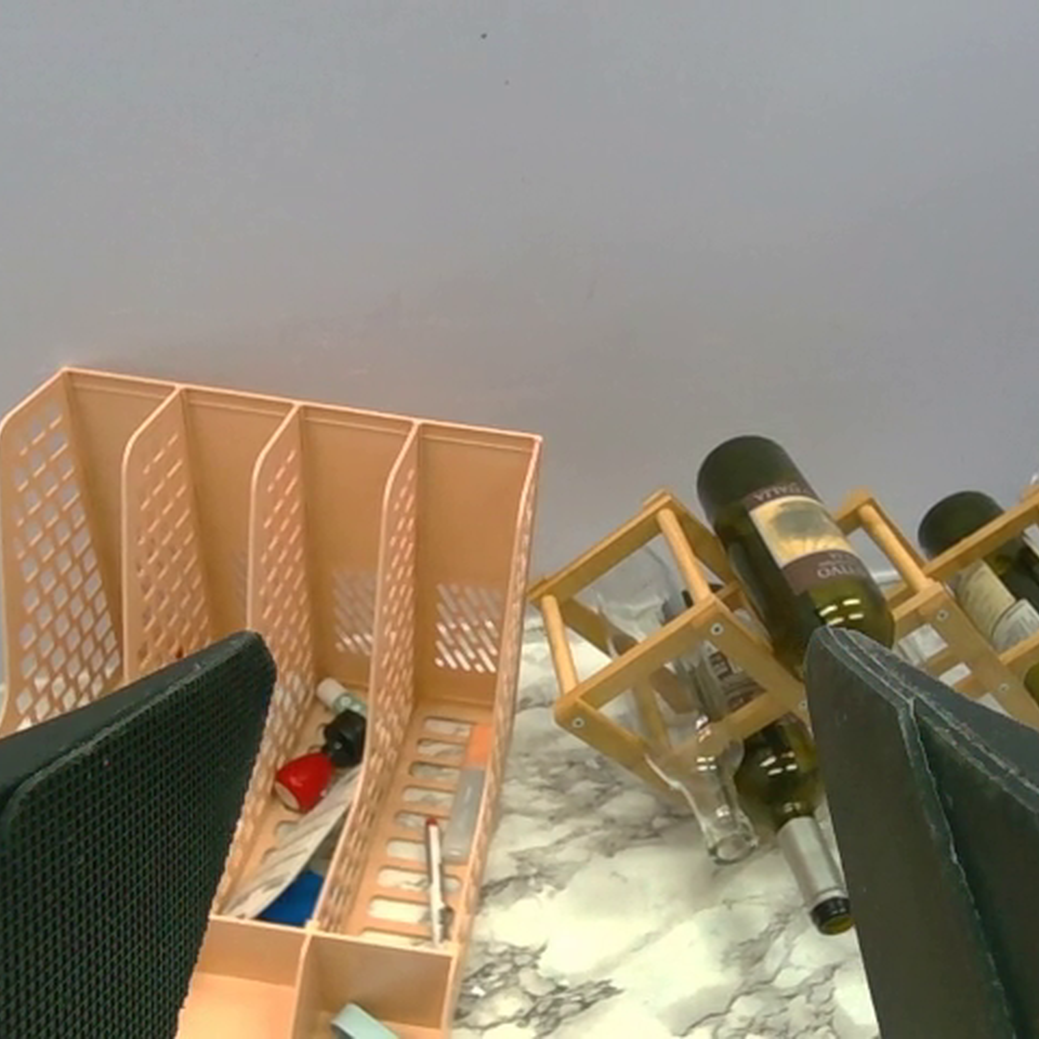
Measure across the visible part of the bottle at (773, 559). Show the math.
Physical size ≈ 7.0 cm
Endpoints: (739, 577), (838, 528)
Size in the image = sqrt((838 - 739)^2 + (577 - 528)^2) = 110 px
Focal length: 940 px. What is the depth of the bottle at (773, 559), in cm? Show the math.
Distance = focal length * physical size / size in the image = 940 * 7.0 / 110 = 59.8 cm
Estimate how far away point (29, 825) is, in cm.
8.2
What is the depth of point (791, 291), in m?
0.77
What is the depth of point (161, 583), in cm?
63.3
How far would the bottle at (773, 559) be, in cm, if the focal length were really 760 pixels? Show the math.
Distance = focal length * physical size / size in the image = 760 * 7.0 / 110 = 48.4 cm
